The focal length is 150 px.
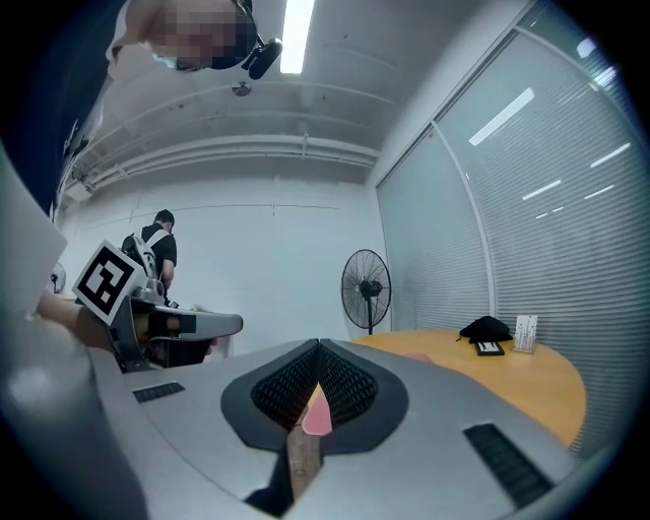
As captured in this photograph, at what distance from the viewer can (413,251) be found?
129.3 centimetres

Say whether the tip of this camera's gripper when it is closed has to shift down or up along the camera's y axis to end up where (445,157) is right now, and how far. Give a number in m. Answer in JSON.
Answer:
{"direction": "up", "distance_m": 0.868}

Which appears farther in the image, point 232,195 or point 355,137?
point 355,137

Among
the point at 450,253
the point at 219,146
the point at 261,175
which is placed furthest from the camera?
the point at 261,175

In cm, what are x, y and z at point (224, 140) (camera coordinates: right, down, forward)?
(-114.2, -141.7, 130.6)

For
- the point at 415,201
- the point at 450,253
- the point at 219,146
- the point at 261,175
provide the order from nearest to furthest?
the point at 450,253, the point at 415,201, the point at 219,146, the point at 261,175

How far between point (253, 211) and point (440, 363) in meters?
2.146

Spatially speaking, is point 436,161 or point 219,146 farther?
point 219,146

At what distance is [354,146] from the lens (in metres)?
1.608

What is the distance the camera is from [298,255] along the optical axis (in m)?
1.772

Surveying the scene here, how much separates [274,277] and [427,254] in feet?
5.027

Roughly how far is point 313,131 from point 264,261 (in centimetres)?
209.4

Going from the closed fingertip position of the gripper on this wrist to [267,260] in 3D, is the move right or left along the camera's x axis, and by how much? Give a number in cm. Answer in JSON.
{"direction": "left", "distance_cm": 63.9}

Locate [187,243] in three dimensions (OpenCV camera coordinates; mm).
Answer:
(-1722, -253, 1552)

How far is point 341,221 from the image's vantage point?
1951 millimetres

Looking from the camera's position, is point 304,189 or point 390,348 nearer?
point 390,348

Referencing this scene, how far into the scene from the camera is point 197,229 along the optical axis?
63.23 inches

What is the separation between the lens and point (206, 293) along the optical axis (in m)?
1.507

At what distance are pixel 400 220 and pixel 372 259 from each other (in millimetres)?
508

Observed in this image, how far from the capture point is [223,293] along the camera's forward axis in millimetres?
1545

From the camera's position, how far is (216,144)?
131.6 centimetres

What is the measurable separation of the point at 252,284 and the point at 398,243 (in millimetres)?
1648

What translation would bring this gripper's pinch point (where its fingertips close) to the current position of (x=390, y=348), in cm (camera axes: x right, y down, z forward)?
(31.9, 34.9, 52.7)

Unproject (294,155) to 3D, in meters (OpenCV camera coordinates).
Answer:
(-0.373, -1.342, 1.670)

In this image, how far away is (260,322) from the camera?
1.555m

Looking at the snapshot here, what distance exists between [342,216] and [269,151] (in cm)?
123.2

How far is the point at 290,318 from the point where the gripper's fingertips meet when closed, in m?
1.650
